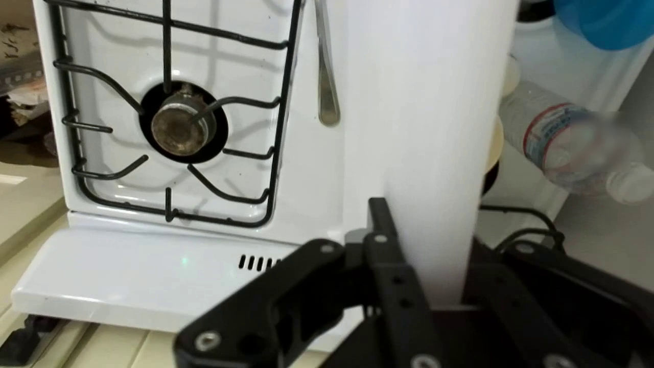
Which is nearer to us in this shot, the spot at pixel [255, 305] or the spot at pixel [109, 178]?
The spot at pixel [255, 305].
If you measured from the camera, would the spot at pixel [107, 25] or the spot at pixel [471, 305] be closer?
The spot at pixel [471, 305].
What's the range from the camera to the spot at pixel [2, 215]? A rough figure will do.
Around 56 cm.
